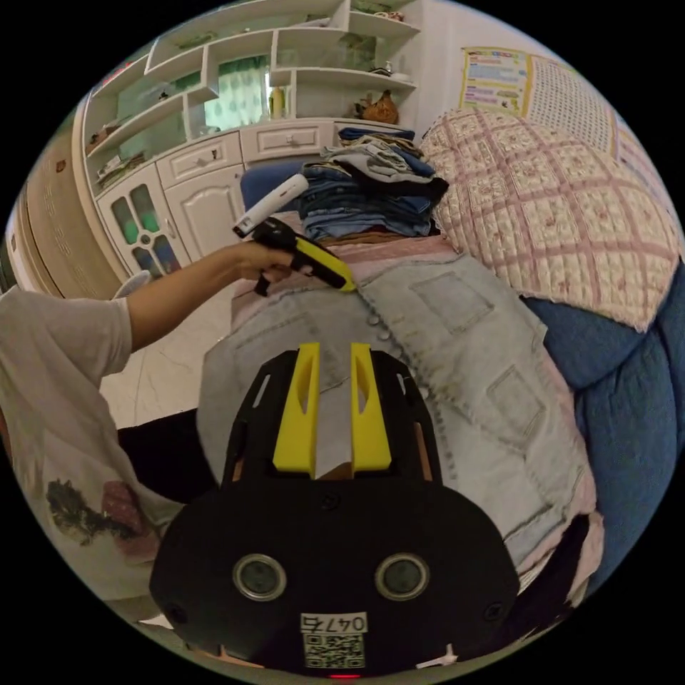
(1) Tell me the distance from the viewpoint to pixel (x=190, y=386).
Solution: 44.6 in
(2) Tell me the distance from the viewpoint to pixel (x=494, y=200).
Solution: 17.9 in
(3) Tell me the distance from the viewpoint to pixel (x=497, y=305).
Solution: 20.2 in
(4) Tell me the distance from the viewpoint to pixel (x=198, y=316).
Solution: 56.8 in
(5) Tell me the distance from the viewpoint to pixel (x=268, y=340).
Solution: 17.4 in
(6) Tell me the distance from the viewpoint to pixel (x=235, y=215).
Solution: 46.9 in
